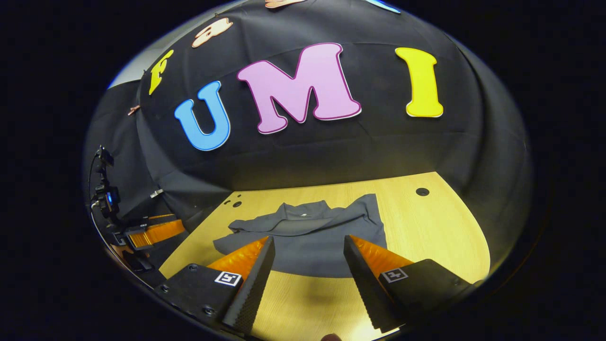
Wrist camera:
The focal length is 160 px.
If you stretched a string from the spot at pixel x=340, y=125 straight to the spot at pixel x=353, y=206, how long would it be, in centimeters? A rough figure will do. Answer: It's about 30 centimeters.
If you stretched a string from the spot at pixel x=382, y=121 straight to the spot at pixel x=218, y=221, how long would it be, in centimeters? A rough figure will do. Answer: It's about 78 centimeters.
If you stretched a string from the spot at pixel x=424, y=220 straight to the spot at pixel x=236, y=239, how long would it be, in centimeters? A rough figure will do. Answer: It's about 58 centimeters.
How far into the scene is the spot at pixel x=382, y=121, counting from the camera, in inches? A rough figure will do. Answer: Maybe 16 inches.
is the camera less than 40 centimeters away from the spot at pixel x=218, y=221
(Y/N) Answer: N.
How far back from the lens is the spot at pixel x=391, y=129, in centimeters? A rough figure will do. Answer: 43 centimeters.
